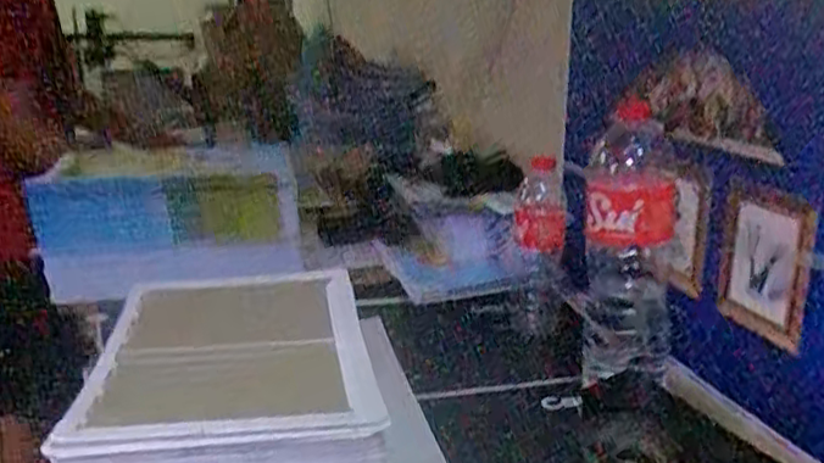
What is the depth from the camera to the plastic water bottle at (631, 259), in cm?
79.6
